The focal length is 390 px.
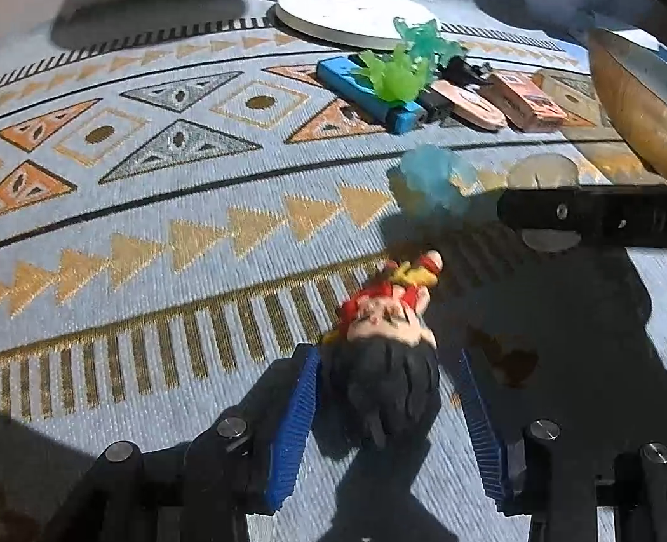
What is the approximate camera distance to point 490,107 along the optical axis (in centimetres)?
24.0

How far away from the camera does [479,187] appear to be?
7.87 inches

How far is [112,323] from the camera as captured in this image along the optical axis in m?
0.130

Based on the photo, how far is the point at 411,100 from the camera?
0.211 meters

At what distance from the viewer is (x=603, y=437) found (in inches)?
4.84

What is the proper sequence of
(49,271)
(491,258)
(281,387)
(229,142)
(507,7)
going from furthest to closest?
(507,7)
(229,142)
(491,258)
(49,271)
(281,387)

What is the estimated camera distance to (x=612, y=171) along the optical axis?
0.791 feet

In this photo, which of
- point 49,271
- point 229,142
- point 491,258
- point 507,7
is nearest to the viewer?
point 49,271

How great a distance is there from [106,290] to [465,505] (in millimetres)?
153

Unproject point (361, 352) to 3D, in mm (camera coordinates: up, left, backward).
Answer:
(-24, -8, -111)

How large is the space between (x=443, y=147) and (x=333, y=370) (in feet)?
0.517

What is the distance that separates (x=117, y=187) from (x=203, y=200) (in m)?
0.047

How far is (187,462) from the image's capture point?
0.068 meters

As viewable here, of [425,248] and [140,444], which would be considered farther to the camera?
[425,248]

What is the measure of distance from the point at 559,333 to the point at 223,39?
31.1 cm

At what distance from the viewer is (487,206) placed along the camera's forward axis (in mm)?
192

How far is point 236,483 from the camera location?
0.215 ft

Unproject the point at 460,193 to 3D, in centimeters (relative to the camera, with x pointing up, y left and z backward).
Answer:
(4.1, -6.6, -19.4)

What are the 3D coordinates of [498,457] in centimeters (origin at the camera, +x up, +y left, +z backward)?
(-3.8, -3.2, -6.8)

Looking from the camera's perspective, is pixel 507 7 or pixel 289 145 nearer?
pixel 289 145

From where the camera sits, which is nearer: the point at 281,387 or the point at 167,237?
the point at 281,387

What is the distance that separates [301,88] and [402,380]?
200 mm

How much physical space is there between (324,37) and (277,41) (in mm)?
38
